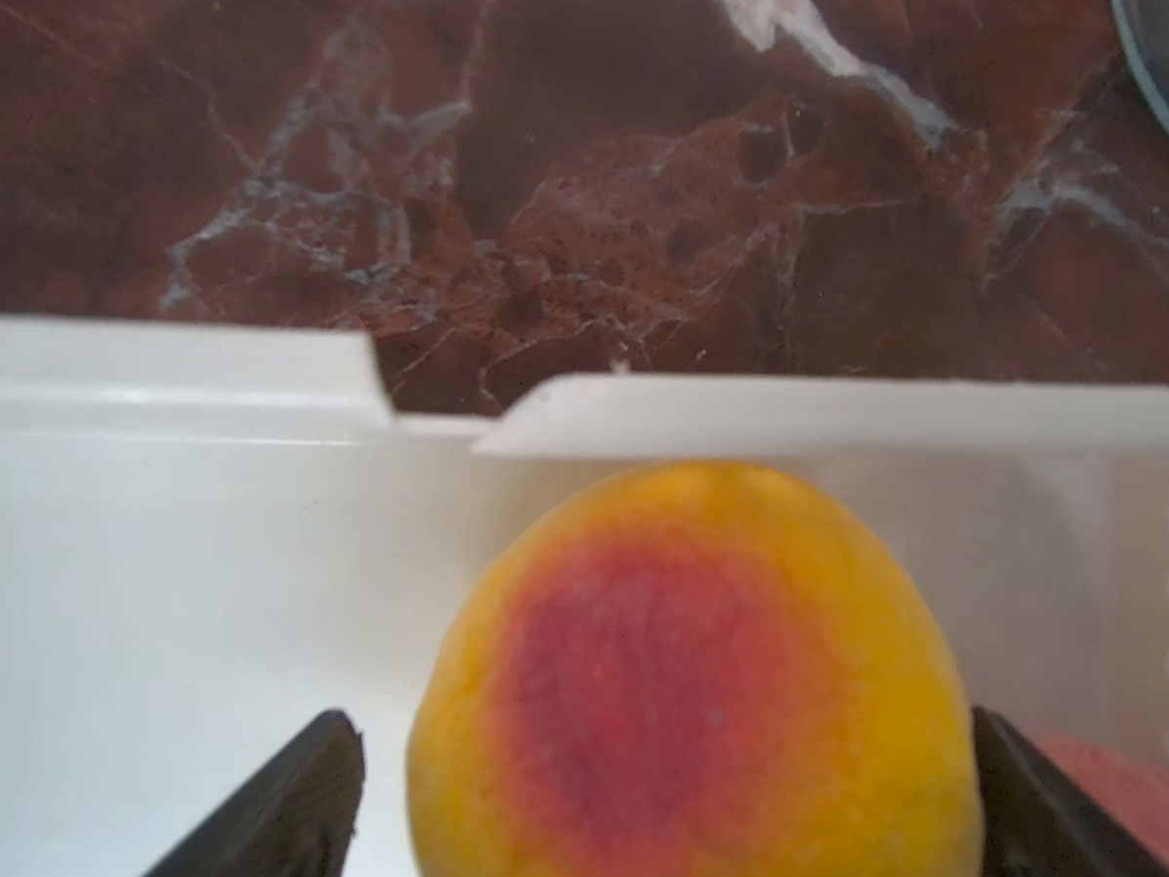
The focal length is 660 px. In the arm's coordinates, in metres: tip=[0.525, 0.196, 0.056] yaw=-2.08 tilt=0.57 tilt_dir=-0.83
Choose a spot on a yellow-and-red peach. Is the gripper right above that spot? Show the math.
Yellow-and-red peach: at (690, 708)
Spot straight below the gripper: (657, 740)
Gap right in the image ≈ -0.001 m
Gap up in the image ≈ 0.014 m
Image right, in the arm's axes = (cos(yaw), sin(yaw)) = (cos(-2.08), sin(-2.08)) = (-0.487, -0.873)
Image up, in the arm's axes = (-sin(yaw), cos(yaw)) = (0.873, -0.487)
Move = gap right * image right + gap up * image up = -0.001 * (-0.487, -0.873) + 0.014 * (0.873, -0.487) = (0.013, -0.006) m
Goal = tip + move = (0.525, 0.196) + (0.013, -0.006) = (0.538, 0.190) m
Distance to move = sqrt(0.013^2 + (-0.006)^2) = 0.014 m
Lined up (within 0.02 m)? 0.014 < 0.02, so yes
